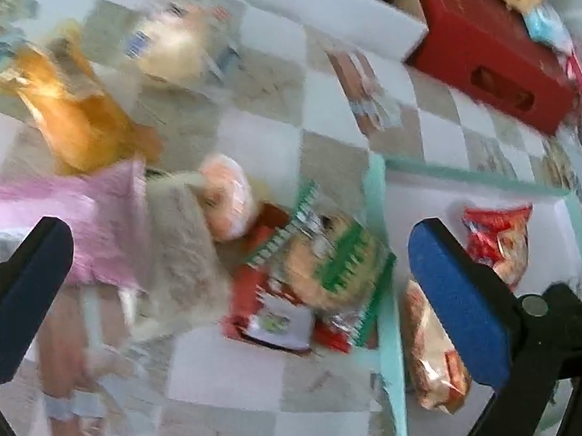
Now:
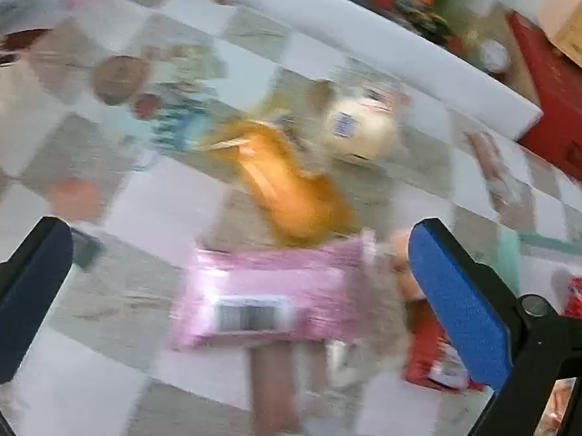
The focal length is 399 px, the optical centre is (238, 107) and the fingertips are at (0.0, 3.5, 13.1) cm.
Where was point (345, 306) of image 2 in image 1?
[99, 241]
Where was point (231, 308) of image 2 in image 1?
[0, 243]
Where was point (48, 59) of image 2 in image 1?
out of view
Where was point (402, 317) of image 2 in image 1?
[210, 259]
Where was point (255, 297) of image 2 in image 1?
[17, 230]
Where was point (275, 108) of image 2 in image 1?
[54, 34]
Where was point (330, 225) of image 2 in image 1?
[104, 152]
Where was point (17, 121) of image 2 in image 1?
out of view
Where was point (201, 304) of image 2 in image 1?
out of view
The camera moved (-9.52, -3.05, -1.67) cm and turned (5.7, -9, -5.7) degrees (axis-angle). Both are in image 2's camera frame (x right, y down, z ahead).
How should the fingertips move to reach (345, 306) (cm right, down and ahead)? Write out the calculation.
Match in image 1: (99, 241)
Lens distortion: too large to triangulate
Depth by eye: about 17.9 cm
Right of the camera: about 5.5 cm
Down from the camera: about 10.1 cm
Offset = (right, down, depth) - fingertips = (5.5, 10.1, 17.9) - (0.0, 3.5, 13.1) = (5.5, 6.6, 4.8) cm
Is that point where the fingertips would close? no
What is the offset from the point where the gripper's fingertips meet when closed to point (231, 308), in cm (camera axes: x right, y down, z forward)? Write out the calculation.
Match in image 1: (0, 243)
Lens distortion: too large to triangulate
Depth by eye: about 17.8 cm
Right of the camera: about -0.3 cm
Down from the camera: about 9.8 cm
Offset = (right, down, depth) - fingertips = (-0.3, 9.8, 17.8) - (0.0, 3.5, 13.1) = (-0.3, 6.3, 4.7) cm
Is that point where the fingertips would close? no
